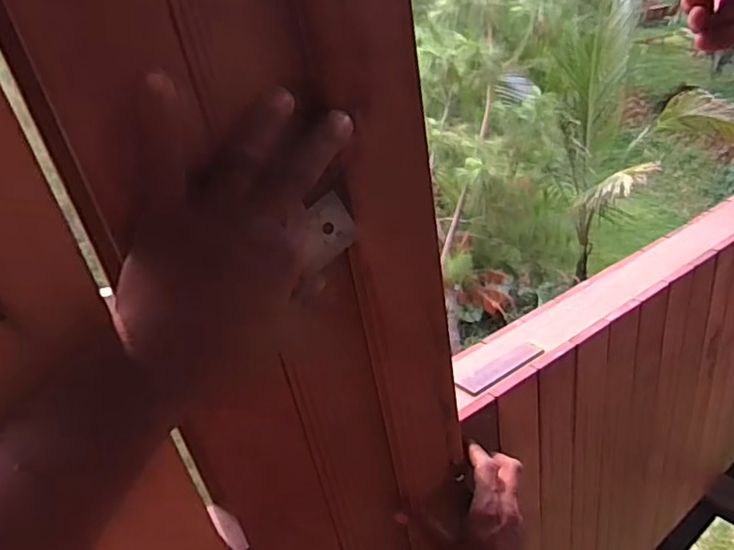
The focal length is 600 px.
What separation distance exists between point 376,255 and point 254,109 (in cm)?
12.7

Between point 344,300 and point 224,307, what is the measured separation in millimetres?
117

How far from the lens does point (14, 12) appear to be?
0.344 m

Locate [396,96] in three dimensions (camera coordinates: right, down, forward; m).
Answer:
(0.024, -0.112, 0.418)

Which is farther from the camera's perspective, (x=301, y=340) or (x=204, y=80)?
(x=301, y=340)

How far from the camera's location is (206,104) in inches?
14.91

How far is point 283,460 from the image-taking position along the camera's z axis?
1.556 ft

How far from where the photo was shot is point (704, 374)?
2.957ft

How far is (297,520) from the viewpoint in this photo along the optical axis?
49.5cm

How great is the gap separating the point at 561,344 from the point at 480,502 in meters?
0.221

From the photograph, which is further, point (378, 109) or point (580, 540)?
point (580, 540)

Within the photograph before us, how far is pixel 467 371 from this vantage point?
2.097ft

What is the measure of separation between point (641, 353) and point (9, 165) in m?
0.697

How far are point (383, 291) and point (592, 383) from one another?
373 mm

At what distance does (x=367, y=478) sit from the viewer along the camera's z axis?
52.7 centimetres

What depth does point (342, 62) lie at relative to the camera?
40.0 centimetres

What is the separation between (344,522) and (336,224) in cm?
27.1

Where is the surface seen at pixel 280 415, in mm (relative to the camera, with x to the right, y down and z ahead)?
(-61, 107, 460)

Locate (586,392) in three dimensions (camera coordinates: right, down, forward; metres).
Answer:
(0.270, 0.145, 0.696)

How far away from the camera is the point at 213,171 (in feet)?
1.204

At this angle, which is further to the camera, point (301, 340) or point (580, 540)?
point (580, 540)

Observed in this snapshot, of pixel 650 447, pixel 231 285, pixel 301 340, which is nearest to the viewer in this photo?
pixel 231 285

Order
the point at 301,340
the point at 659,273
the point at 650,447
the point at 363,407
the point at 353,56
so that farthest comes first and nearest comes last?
the point at 650,447 > the point at 659,273 > the point at 363,407 > the point at 301,340 > the point at 353,56
